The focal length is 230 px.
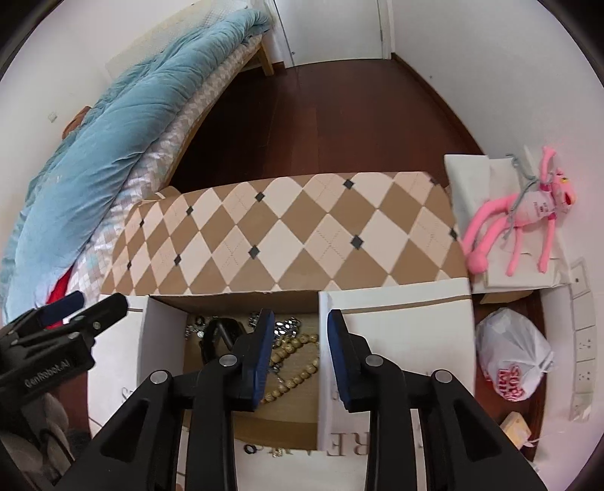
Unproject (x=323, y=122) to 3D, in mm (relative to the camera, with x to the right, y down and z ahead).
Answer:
(118, -694, 1059)

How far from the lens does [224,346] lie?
9.13 inches

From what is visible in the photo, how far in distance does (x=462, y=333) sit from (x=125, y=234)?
21.50 inches

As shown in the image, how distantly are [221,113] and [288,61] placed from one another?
2.719ft

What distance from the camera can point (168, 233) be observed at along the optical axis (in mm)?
325

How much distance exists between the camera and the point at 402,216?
0.254 m

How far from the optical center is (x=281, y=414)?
0.627ft

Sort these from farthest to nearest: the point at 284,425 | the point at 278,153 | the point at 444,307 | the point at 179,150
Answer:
the point at 278,153 > the point at 179,150 > the point at 444,307 > the point at 284,425

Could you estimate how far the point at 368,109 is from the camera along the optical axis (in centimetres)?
105.3

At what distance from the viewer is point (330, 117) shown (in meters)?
1.069

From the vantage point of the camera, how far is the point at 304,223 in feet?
0.911

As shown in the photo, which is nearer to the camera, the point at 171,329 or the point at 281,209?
the point at 171,329

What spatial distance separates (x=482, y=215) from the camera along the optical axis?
0.452 metres

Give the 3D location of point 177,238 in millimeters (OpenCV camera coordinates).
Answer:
(-184, -27, 315)

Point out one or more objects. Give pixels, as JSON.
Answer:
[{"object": "black bangle", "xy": [219, 332]}, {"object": "pink plush toy", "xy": [521, 219]}, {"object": "white plastic bag", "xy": [513, 358]}, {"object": "open cardboard box", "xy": [325, 340]}, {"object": "wooden bead string", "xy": [289, 347]}, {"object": "small ring", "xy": [250, 450]}]

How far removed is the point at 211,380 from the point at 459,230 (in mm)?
655

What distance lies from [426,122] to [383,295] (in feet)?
3.890

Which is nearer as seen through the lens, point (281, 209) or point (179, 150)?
point (281, 209)
